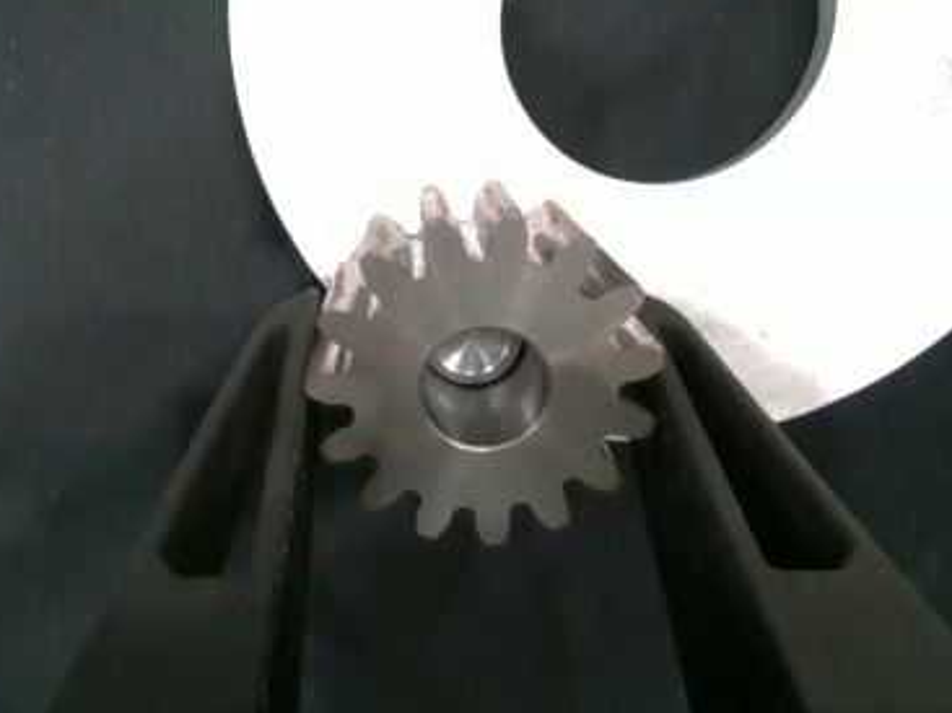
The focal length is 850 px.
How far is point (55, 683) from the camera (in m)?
0.173
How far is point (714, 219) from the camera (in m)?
0.133
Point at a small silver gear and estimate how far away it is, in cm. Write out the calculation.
Position in the image: (488, 372)
Endpoints: (356, 251), (591, 486)
Size in pixels = sqrt((591 - 356)**2 + (486 - 251)**2) = 332 px
True size ~ 4.1 cm
Depth = focal length * true size / size in pixels = 850 * 4.1 / 332 = 10.5 cm
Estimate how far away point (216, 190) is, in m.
0.146
